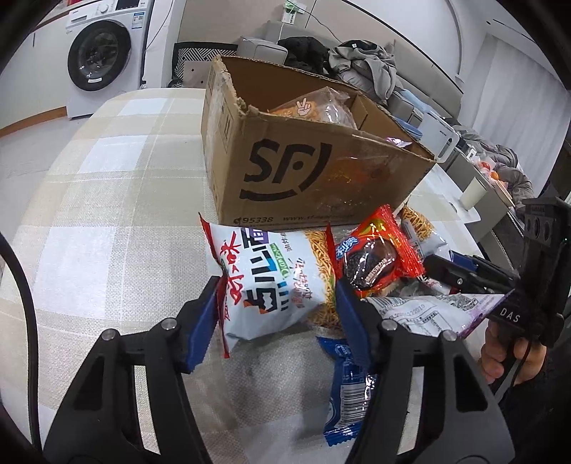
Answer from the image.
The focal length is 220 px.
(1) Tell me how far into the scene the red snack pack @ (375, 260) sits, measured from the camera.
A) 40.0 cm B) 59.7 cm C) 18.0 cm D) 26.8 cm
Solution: C
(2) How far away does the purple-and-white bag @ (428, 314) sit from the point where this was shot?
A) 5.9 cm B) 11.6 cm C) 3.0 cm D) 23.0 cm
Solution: B
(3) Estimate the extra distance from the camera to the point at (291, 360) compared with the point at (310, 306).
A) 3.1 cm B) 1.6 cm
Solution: A
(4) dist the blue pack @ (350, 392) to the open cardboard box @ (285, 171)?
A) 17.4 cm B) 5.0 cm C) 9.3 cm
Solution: A
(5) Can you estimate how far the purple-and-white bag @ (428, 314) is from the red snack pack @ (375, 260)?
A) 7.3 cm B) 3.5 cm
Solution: A
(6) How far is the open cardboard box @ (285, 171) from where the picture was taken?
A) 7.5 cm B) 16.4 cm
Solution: B
